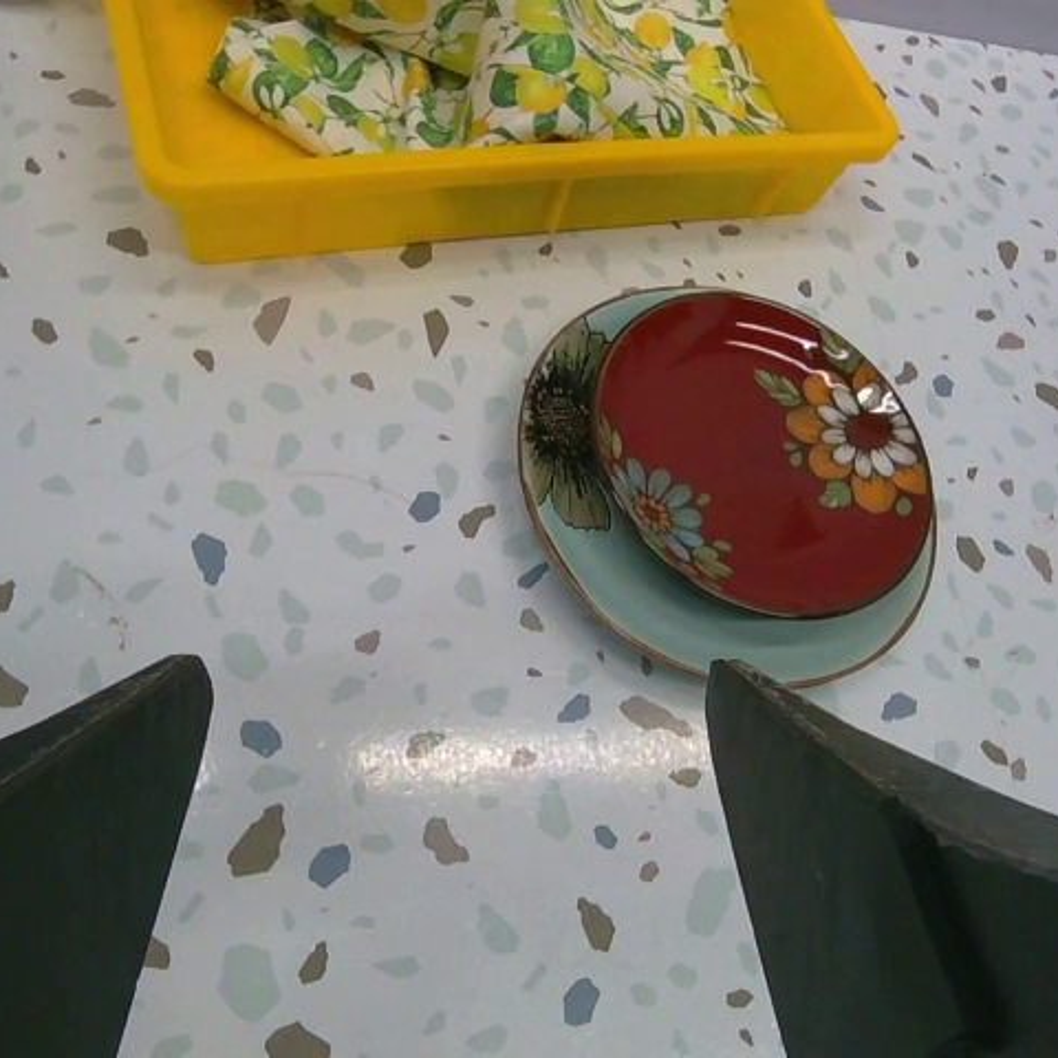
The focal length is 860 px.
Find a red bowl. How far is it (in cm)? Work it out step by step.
Pixel: (761, 457)
Edges: (613, 344), (909, 566)
Size in the image = √((909 − 613)² + (566 − 344)²) = 370 px
True size ≈ 15.6 cm
Depth = focal length × true size ÷ size in the image = 860 × 15.6 ÷ 370 = 36.3 cm
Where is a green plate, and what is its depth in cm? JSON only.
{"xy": [644, 600], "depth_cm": 34.7}
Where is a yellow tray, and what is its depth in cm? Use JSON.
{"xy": [252, 197], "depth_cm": 34.0}
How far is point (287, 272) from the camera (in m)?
0.394
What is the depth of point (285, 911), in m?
0.289
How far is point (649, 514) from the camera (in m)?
0.347
